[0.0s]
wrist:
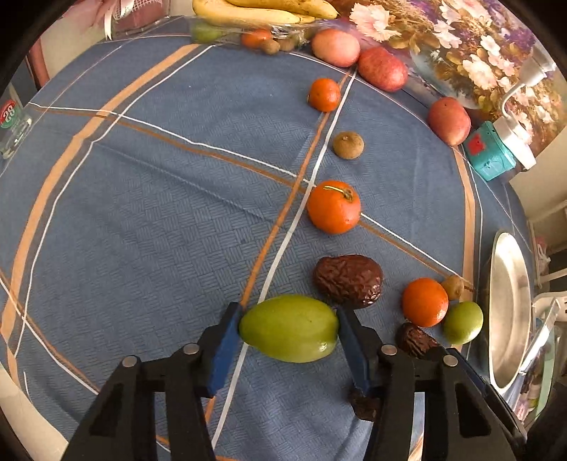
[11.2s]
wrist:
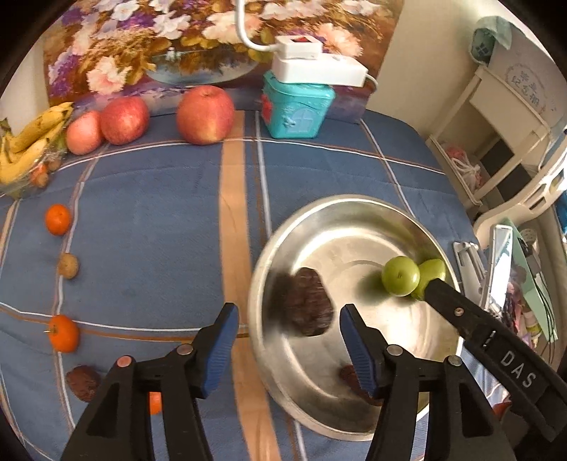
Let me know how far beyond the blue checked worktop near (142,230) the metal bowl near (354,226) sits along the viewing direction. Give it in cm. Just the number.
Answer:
4.4
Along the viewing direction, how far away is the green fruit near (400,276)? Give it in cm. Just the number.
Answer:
18.1
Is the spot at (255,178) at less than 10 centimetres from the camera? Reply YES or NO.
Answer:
NO
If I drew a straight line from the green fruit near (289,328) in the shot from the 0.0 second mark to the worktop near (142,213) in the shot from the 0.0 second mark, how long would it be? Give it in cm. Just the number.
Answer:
12.0
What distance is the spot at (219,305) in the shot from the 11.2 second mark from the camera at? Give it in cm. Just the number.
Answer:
17.0
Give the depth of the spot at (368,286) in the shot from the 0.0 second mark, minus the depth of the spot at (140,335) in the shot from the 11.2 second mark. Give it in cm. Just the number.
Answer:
-2.4
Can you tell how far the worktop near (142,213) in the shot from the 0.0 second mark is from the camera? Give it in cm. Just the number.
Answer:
12.3
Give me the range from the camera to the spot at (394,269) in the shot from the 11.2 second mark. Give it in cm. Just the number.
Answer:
18.6
